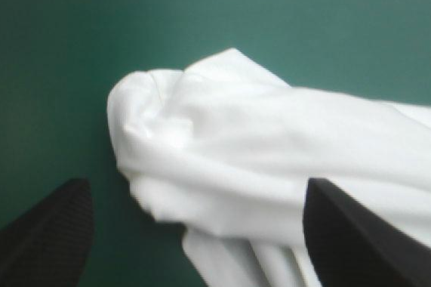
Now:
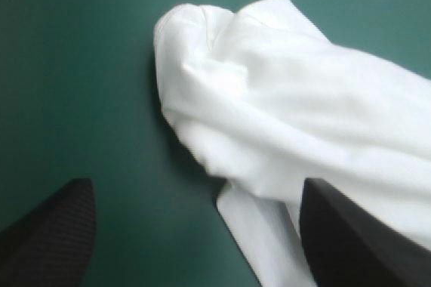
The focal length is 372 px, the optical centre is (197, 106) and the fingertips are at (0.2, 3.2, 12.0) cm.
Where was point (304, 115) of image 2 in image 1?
[248, 155]
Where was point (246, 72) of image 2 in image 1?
[191, 124]
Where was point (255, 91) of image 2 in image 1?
[199, 140]
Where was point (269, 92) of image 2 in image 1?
[212, 139]
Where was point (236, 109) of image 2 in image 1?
[177, 159]
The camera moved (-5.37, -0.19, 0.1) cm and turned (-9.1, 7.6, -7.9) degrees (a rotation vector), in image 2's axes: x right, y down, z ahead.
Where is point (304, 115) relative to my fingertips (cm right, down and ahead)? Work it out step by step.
In image 1: (248, 155)
Lens distortion: small
Corrected for the turn = (248, 155) rotated by (9.1, -7.6, 7.9) degrees = (195, 99)
Parallax in x = 195 - 304 = -109 px
Pixels from centre = 195 - 197 = -2 px
Depth = (focal length * move right - pixels from centre * move ahead) / parallax = (372 * (-5.37) - (-2) * 0.1) / (-109) = (-1997.64 - (-0.2)) / (-109) = -1997.44 / (-109) = 18.3 cm
Right of the camera = (x - centre x) * depth / focal length = (304 - 197) * 18.3 / 372 = 5.3 cm
Down from the camera = (y - centre y) * depth / focal length = (115 - 106) * 18.3 / 372 = 0.4 cm
Offset = (right, down, depth) - fingertips = (5.3, 0.4, 18.3) - (0.2, 3.2, 12.0) = (5.1, -2.8, 6.3) cm
Would closing now pinch that exact spot? no
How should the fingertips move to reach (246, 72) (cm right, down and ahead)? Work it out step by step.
In image 1: (191, 124)
Lens distortion: small
Corrected for the turn = (191, 124) rotated by (9.1, -7.6, 7.9) degrees = (143, 60)
Parallax in x = 143 - 246 = -103 px
Pixels from centre = 143 - 197 = -54 px
Depth = (focal length * move right - pixels from centre * move ahead) / parallax = (372 * (-5.37) - (-54) * 0.1) / (-103) = (-1997.64 - (-5.4)) / (-103) = -1992.24 / (-103) = 19.3 cm
Right of the camera = (x - centre x) * depth / focal length = (246 - 197) * 19.3 / 372 = 2.5 cm
Down from the camera = (y - centre y) * depth / focal length = (72 - 106) * 19.3 / 372 = -1.8 cm
Offset = (right, down, depth) - fingertips = (2.5, -1.8, 19.3) - (0.2, 3.2, 12.0) = (2.3, -5.0, 7.3) cm
Would closing now pinch that exact spot? no
